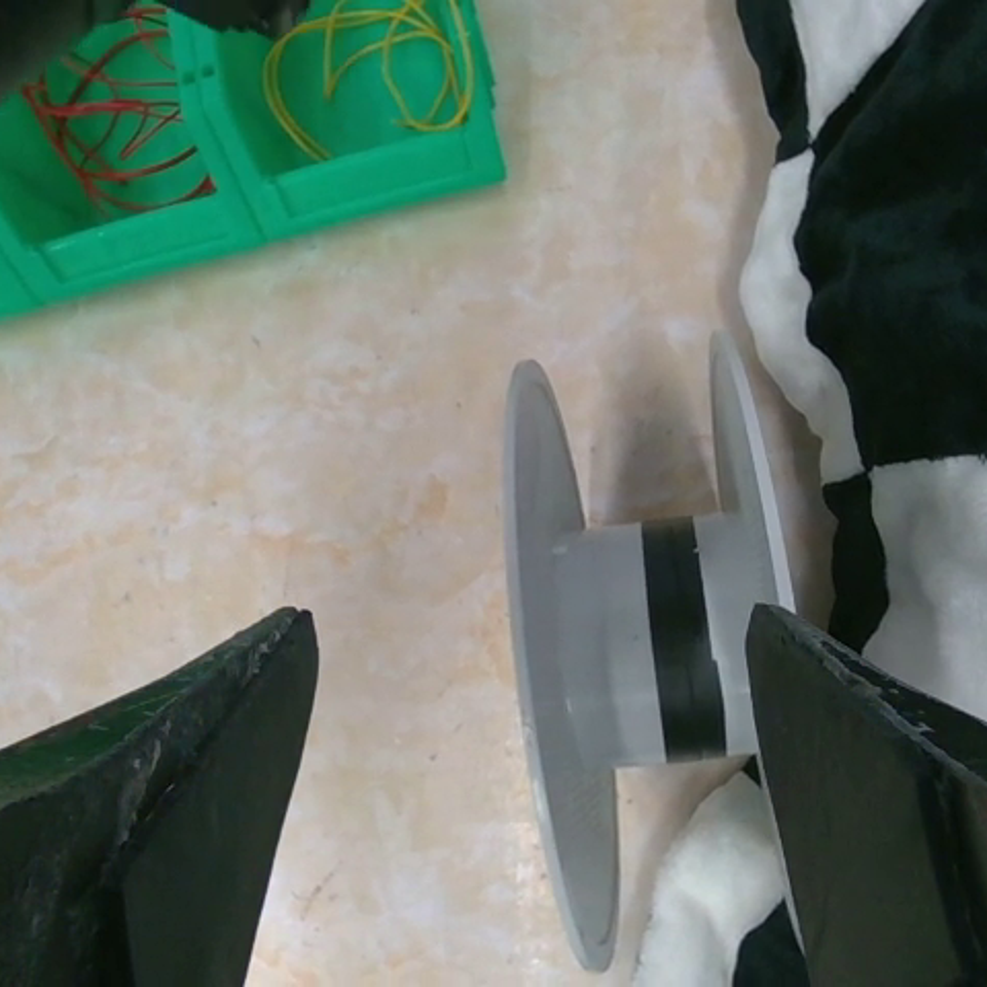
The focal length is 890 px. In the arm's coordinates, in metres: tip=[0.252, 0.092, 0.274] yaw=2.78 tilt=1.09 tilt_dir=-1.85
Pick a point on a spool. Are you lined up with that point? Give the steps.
Spool: pixel (634, 595)
Where the gripper would land if lowered vertically: (600, 651)
Gap right in the image ≈ 0.010 m
Gap up in the image ≈ 0.017 m
Image right, in the arm's axes = (cos(yaw), sin(yaw)) = (cos(2.78), sin(2.78)) = (-0.935, 0.354)
Image up, in the arm's axes = (-sin(yaw), cos(yaw)) = (-0.354, -0.935)
Move = gap right × image right + gap up × image up = 0.010 × (-0.935, 0.354) + 0.017 × (-0.354, -0.935) = (-0.015, -0.012) m
Target = tip + move = (0.252, 0.092) + (-0.015, -0.012) = (0.237, 0.080) m
Length of the move = √((-0.015)² + (-0.012)²) = 0.019 m
Lined up (within 0.02 m)? 0.019 < 0.02, so yes
